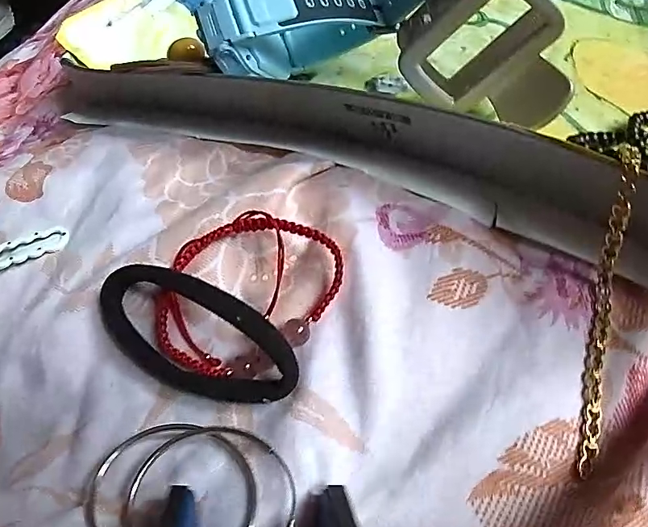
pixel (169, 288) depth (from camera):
13.7 centimetres
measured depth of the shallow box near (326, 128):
17.8 centimetres
